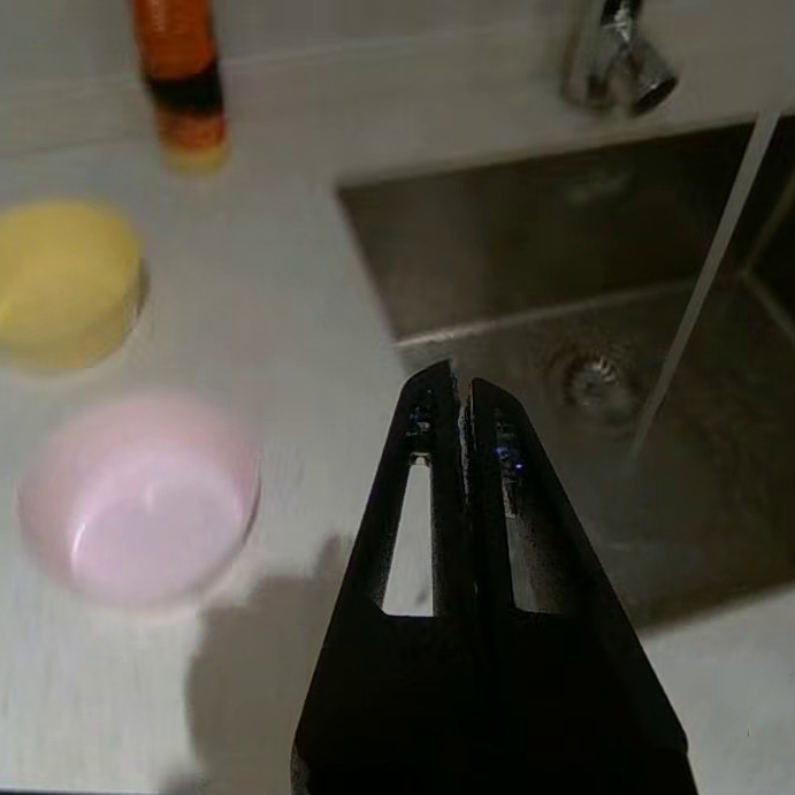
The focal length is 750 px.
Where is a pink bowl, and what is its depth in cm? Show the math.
Pixel: (136, 498)
Endpoints: (80, 589), (203, 405)
Size in the image = sqrt((203 - 80)**2 + (589 - 405)**2) = 221 px
Actual size ~ 11.5 cm
Depth = focal length * actual size / size in the image = 750 * 11.5 / 221 = 39.0 cm
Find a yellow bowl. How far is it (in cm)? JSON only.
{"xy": [39, 272], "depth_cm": 50.3}
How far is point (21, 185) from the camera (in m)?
0.565
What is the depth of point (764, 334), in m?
0.811
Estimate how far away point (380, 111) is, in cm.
64.8
